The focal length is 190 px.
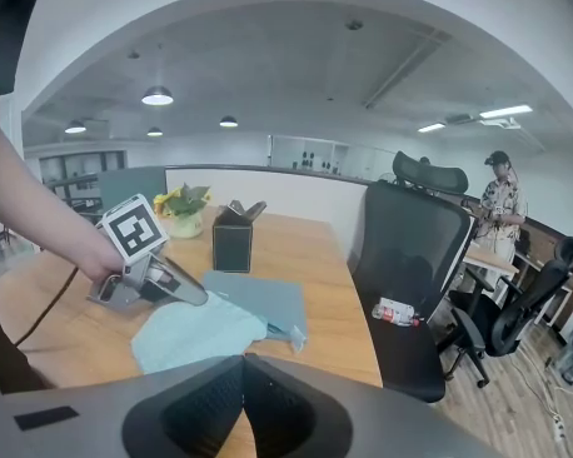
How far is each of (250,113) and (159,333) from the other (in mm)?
5339

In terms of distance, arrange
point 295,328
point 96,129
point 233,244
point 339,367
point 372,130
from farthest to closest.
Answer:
point 372,130
point 96,129
point 233,244
point 295,328
point 339,367

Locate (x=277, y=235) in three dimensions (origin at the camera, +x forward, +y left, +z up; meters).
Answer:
(0.705, 0.034, -0.025)

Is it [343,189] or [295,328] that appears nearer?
[295,328]

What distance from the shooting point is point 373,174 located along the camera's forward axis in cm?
570.3

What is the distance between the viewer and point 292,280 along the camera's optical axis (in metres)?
0.437

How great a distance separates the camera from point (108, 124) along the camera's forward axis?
3.269m

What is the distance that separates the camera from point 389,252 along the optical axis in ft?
2.865

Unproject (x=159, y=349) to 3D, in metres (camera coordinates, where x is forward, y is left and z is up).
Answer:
(0.191, 0.172, -0.166)

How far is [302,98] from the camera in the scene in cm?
458.2

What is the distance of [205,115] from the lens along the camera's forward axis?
4203 millimetres

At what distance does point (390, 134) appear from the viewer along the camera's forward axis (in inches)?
206.05

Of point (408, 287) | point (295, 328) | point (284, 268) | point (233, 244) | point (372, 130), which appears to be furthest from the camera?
point (372, 130)

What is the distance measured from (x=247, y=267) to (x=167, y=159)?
221.82 inches

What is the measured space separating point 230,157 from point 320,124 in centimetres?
262.2

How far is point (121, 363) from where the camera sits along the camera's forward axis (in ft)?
0.526

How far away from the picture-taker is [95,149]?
10.536 ft

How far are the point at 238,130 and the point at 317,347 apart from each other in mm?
5357

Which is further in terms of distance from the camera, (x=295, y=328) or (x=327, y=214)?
(x=327, y=214)

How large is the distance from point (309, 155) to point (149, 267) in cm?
635.4

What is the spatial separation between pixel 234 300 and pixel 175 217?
0.381 m

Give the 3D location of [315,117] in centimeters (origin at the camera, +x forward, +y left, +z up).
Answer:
(497.9, -86.9, 302.5)

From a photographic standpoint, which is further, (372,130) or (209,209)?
(372,130)
